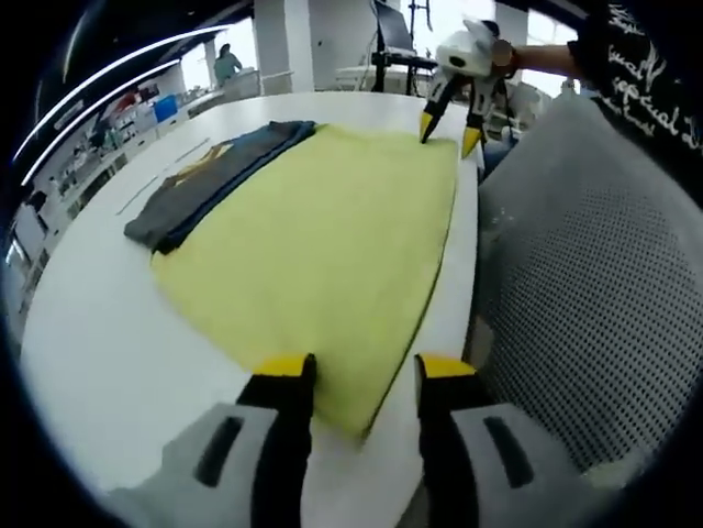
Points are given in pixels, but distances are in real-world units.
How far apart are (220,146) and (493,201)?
0.455 metres

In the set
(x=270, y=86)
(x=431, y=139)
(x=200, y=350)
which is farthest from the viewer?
(x=270, y=86)

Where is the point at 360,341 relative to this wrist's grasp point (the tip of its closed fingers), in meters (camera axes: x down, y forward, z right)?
(-0.001, 0.008, 0.002)

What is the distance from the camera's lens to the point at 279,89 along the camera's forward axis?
3.065m

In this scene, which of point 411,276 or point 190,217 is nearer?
point 411,276

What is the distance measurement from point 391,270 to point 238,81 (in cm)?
294.3

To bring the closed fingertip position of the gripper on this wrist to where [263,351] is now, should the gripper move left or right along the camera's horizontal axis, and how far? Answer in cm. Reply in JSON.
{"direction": "left", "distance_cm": 5.9}

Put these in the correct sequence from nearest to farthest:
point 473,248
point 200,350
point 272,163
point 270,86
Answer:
point 200,350 → point 473,248 → point 272,163 → point 270,86

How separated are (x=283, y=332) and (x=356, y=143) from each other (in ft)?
0.916

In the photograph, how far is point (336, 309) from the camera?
5.77 inches

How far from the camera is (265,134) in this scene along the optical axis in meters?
0.347

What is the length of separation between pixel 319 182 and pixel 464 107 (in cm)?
59.7

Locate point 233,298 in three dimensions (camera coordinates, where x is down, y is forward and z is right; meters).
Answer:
(0.029, 0.150, -0.094)

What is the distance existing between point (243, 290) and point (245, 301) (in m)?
0.010

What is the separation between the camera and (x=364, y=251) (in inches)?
6.99

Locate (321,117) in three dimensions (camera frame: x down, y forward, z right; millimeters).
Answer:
(-301, 422, -86)

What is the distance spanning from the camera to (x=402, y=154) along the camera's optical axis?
0.933 feet

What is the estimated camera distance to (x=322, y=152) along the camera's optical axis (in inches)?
11.57

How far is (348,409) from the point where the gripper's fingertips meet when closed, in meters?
0.036

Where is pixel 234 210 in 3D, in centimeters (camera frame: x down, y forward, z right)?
(-5.1, 21.7, -13.5)

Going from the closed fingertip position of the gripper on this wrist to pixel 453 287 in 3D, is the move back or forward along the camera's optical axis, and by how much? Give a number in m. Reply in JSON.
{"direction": "forward", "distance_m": 0.032}

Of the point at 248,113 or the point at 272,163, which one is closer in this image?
the point at 272,163

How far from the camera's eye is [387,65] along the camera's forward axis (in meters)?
0.687

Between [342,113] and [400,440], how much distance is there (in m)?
0.538

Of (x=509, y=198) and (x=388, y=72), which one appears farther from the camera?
(x=388, y=72)

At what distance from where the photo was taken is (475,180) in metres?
0.250

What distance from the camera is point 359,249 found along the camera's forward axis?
0.587 ft
